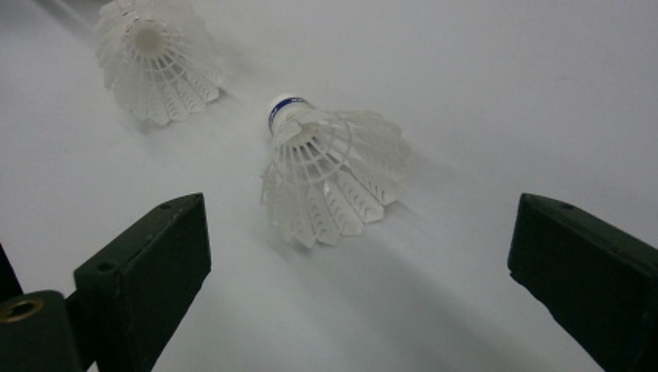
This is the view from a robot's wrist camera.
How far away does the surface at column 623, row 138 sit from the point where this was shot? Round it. 0.17 metres.
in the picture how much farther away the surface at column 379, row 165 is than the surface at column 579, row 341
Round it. 0.10 metres.
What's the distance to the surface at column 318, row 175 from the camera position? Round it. 0.17 metres.
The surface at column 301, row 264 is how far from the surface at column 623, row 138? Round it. 0.17 metres.
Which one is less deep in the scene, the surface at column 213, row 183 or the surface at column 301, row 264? The surface at column 301, row 264.
